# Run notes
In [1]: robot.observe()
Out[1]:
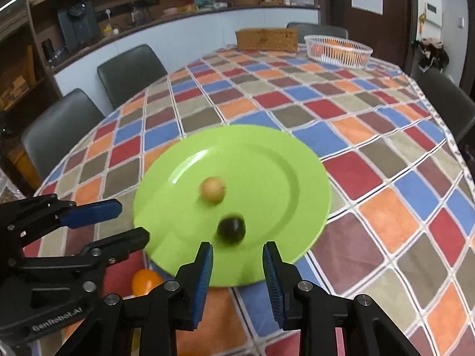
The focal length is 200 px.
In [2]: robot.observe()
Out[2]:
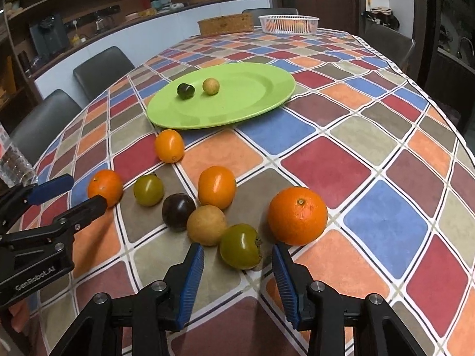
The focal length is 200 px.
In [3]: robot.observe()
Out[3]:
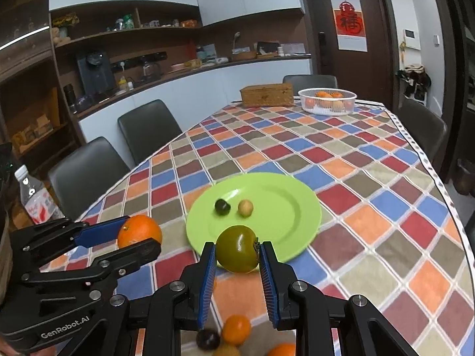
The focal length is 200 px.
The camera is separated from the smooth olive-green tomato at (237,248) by 112 millimetres.
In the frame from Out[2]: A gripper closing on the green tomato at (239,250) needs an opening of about 26 millimetres.
